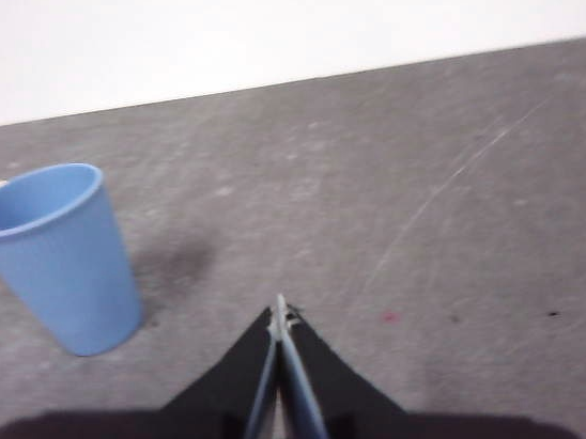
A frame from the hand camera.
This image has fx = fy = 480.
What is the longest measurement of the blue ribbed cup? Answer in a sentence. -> It comes to about 12.2 cm.
